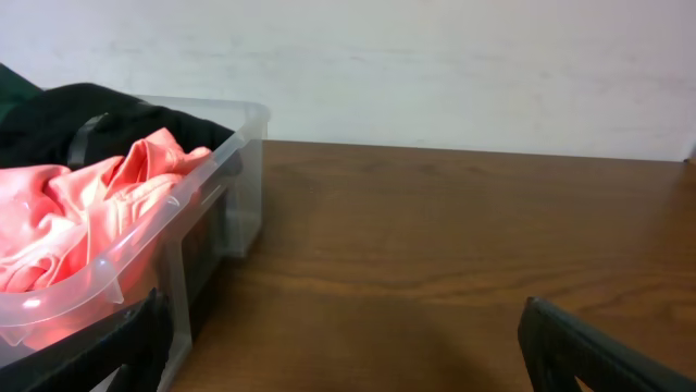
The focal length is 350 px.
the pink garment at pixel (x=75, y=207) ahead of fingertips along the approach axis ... 0.136 m
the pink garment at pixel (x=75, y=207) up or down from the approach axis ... down
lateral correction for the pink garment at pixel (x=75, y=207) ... left
